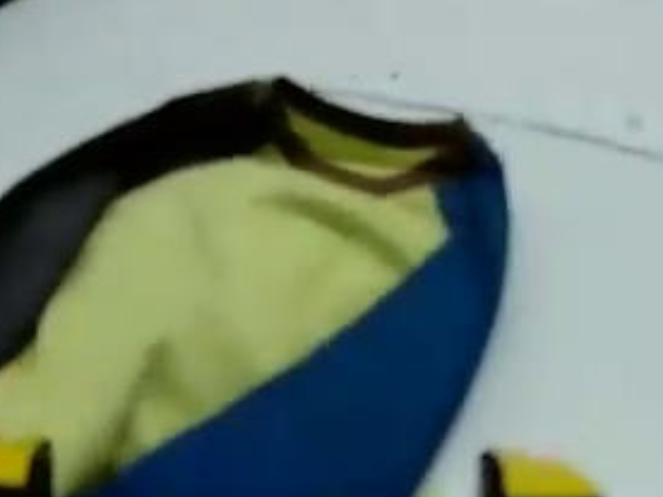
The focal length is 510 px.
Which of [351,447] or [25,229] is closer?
[351,447]

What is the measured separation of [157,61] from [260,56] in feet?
0.451

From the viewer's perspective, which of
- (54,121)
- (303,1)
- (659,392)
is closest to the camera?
(659,392)

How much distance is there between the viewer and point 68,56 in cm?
63.8

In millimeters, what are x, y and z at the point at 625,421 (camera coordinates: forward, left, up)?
(171, -121, -70)

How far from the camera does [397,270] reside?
0.802ft

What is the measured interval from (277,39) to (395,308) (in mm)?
416

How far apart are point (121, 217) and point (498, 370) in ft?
0.795

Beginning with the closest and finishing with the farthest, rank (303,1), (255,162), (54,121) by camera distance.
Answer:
(255,162)
(54,121)
(303,1)

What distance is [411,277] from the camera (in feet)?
0.719

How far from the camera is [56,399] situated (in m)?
0.205

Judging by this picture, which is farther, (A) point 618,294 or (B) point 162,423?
(A) point 618,294

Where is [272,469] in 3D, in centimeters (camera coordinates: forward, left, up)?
(15.8, 1.8, -7.5)

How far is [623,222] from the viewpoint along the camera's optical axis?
253mm

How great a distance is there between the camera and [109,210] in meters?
0.313

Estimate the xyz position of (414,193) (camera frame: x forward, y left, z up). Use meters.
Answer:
(0.283, -0.047, 0.031)

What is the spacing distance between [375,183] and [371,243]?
4.9 cm

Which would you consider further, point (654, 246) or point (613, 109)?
point (613, 109)

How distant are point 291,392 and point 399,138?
6.92 inches

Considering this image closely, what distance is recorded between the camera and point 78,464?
162 millimetres

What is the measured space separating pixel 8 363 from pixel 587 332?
11.20 inches

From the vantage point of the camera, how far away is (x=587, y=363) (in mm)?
194

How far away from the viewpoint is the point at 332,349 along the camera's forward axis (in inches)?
7.60
